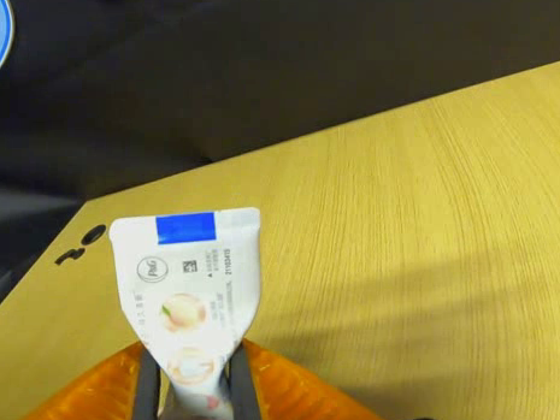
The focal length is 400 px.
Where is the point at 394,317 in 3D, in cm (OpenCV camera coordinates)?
(8.4, 8.5, 26.0)

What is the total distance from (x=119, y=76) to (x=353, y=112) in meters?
0.308

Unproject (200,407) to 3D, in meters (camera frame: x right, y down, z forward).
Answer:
(-0.022, 0.077, 0.116)

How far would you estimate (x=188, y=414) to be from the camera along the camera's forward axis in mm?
115

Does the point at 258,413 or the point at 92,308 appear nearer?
the point at 258,413

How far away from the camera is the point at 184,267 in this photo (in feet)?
0.374

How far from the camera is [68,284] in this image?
50.6cm

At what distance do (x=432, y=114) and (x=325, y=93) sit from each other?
0.136m

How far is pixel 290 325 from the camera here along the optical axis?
0.971 ft

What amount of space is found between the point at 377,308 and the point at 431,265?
0.055 m

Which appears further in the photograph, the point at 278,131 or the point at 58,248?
the point at 58,248

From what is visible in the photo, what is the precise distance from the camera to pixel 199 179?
0.578m

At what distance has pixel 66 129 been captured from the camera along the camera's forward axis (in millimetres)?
518

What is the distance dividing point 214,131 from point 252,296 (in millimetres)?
436

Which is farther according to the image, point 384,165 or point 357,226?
point 384,165

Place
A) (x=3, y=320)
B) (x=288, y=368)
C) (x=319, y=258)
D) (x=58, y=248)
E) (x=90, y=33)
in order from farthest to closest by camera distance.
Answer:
(x=58, y=248) → (x=3, y=320) → (x=90, y=33) → (x=319, y=258) → (x=288, y=368)

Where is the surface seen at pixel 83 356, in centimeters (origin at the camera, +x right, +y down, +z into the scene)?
(-20.0, 18.8, 35.6)

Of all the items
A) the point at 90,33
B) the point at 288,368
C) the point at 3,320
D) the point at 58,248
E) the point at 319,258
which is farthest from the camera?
the point at 58,248

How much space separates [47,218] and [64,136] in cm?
28.4

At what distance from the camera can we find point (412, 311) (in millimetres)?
256

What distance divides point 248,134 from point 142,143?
0.534 ft

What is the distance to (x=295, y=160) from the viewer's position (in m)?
0.495

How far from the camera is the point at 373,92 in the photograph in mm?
455
